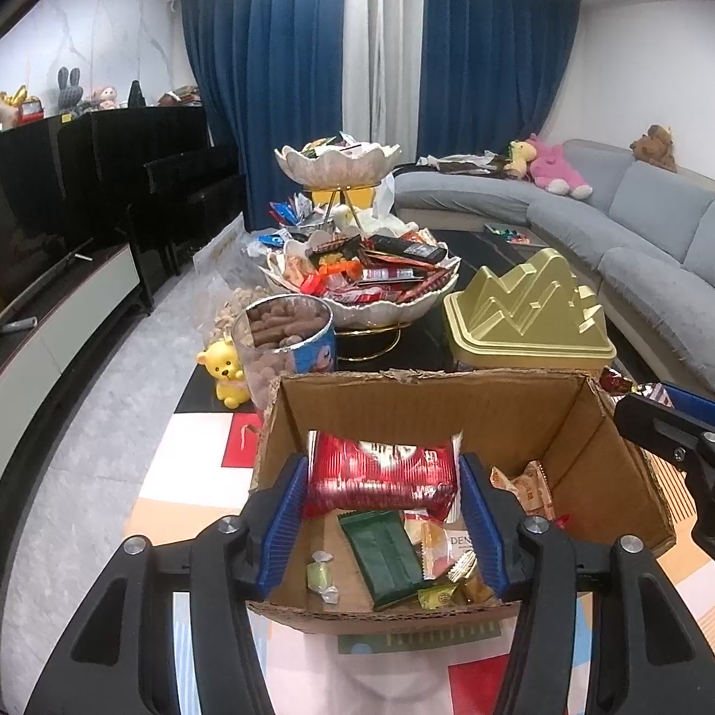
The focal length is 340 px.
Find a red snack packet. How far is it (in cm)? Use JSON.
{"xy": [351, 475], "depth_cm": 10.3}
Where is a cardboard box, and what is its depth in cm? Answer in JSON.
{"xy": [512, 418], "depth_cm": 25.3}
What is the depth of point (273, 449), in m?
0.190
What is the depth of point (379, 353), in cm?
48.6
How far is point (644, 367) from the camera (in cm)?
101.5
